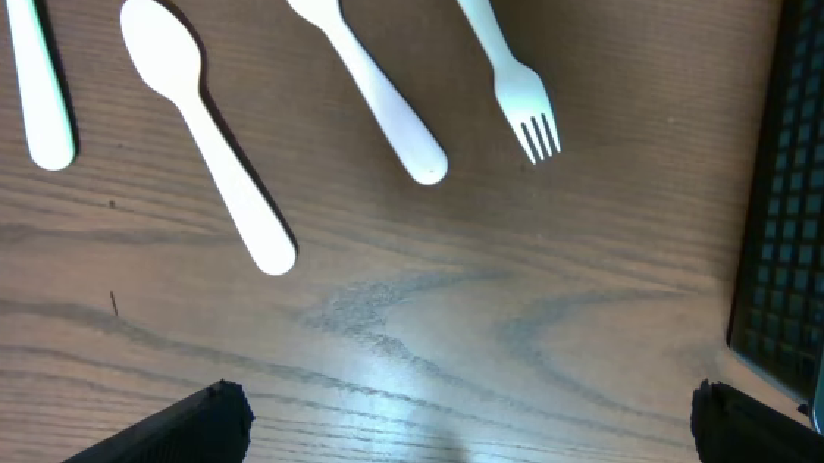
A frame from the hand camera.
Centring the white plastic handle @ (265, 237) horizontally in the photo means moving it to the right.
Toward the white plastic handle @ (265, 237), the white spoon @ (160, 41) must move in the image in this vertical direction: down.
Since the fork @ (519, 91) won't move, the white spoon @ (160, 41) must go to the right in the image to meet it.
